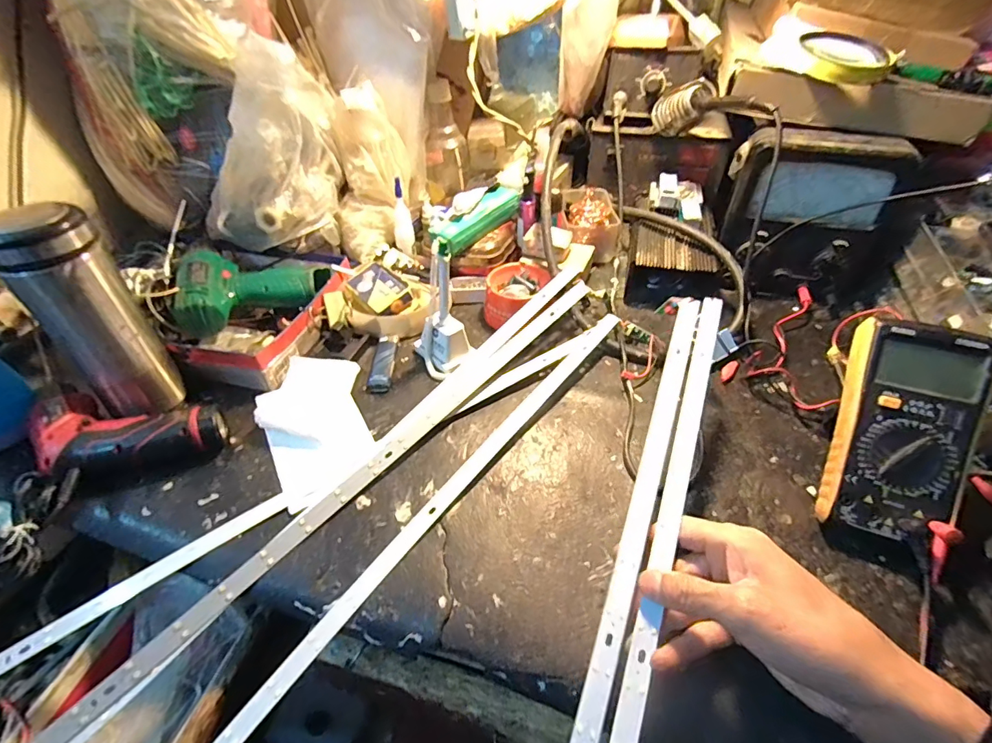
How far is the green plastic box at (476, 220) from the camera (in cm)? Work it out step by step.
Edge pixels: (439, 246), (520, 193)
Actual span ≈ 12.4 cm
Span in the image = √((520 − 439)² + (246 − 193)²) = 97 px
Focal length ≈ 460 px
Depth = focal length × actual span / span in the image = 460 × 12.4 / 97 = 58.8 cm
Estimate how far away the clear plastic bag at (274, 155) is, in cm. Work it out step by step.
Edge pixels: (287, 44), (251, 250)
Actual span ≈ 24.1 cm
Span in the image = √((287 − 251)² + (250 − 44)²) = 209 px
Depth = focal length × actual span / span in the image = 460 × 24.1 / 209 = 53.0 cm
